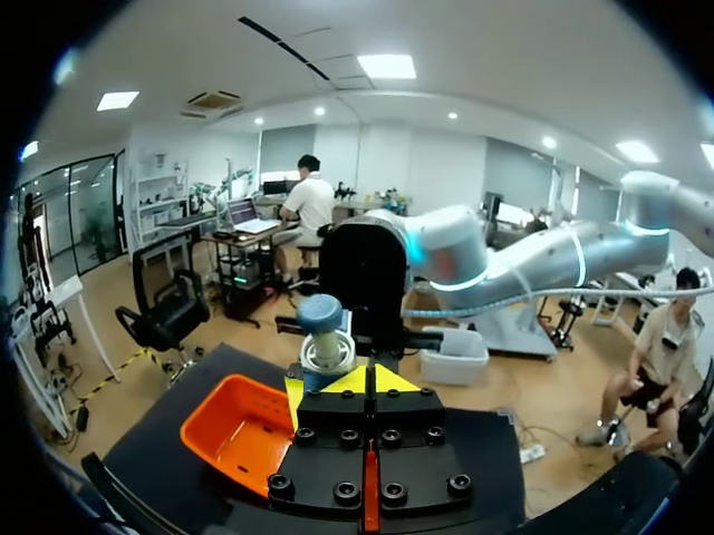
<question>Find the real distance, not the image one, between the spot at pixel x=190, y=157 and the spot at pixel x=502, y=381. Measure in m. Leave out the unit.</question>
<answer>5.76</answer>
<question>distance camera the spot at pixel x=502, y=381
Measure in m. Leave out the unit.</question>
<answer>1.40</answer>
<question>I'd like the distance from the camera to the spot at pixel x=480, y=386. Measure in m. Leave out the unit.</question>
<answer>1.38</answer>
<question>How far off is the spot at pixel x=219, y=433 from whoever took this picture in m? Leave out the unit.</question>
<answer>0.26</answer>
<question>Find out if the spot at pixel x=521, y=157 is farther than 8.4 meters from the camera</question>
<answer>no</answer>
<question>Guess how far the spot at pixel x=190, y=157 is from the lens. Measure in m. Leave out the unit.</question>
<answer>3.22</answer>
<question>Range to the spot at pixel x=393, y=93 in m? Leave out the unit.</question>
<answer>2.59</answer>
